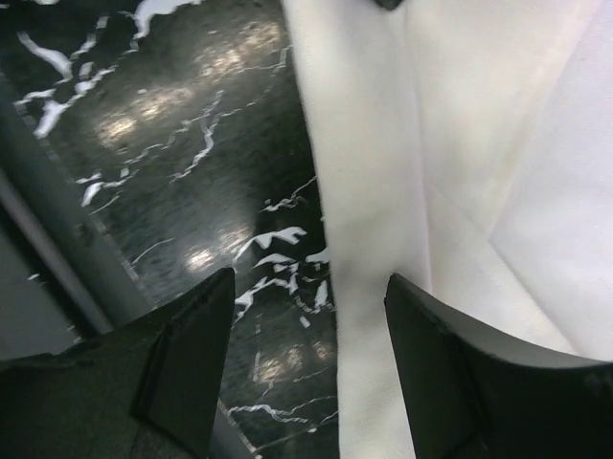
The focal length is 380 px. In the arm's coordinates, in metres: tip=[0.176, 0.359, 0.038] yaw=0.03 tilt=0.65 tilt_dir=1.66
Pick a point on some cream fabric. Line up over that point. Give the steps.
Cream fabric: pixel (461, 114)
Going straight down, the gripper lands at: (309, 262)
Error right in the image: about 0.064 m
Error up in the image: about 0.066 m
Image right, in the arm's axes = (cos(yaw), sin(yaw)) = (cos(0.03), sin(0.03)) = (1.000, 0.030)
Image up, in the arm's axes = (-sin(yaw), cos(yaw)) = (-0.030, 1.000)
Move = error right * image right + error up * image up = 0.064 * (1.000, 0.030) + 0.066 * (-0.030, 1.000) = (0.062, 0.068) m
Goal = tip + move = (0.176, 0.359) + (0.062, 0.068) = (0.238, 0.427) m
Length of the move = sqrt(0.062^2 + 0.068^2) = 0.092 m
Lined up before the move (within 0.02 m)? 0.092 >= 0.02, so no
